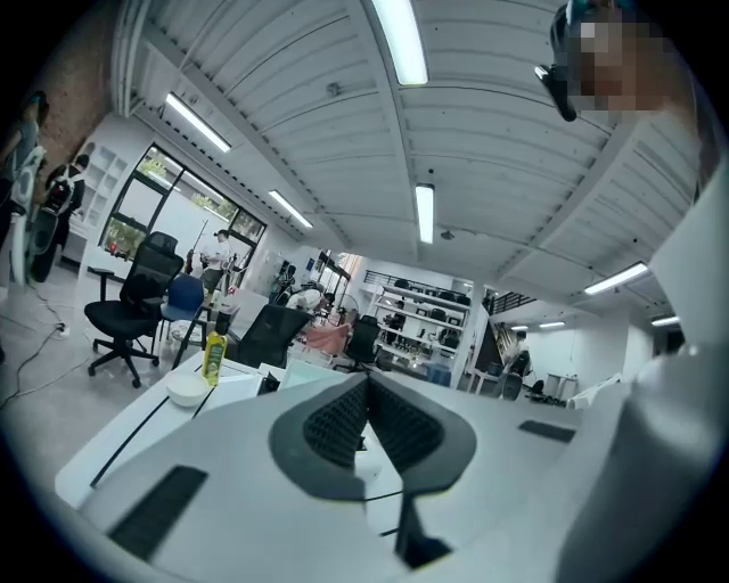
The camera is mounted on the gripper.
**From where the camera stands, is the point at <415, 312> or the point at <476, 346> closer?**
point at <415, 312>

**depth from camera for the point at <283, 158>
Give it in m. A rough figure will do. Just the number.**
2.1

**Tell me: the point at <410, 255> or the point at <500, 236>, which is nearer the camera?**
point at <500, 236>

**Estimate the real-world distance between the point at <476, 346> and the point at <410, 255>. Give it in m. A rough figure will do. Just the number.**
3.6

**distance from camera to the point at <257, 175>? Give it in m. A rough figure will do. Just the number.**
2.6

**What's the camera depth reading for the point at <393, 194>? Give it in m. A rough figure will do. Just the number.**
2.3

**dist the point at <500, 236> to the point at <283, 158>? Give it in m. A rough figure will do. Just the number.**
3.5

